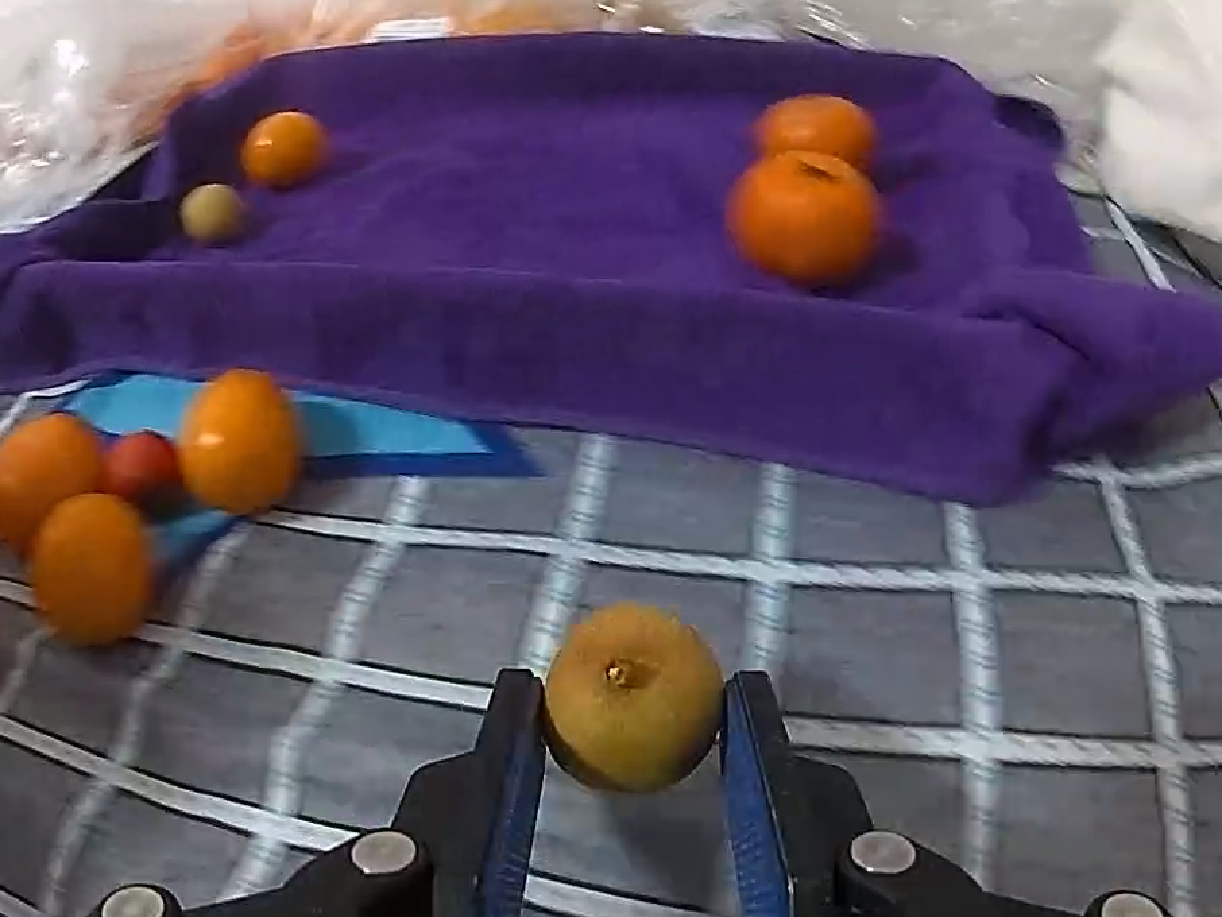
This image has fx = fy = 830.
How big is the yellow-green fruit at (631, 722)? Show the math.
Real size ≈ 2.7 cm
Opposite edges: (627, 792), (638, 605)
Size in the image = √((638 − 627)² + (792 − 605)²) = 187 px
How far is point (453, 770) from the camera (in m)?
0.094
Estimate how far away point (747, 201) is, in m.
0.226
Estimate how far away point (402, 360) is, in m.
0.203
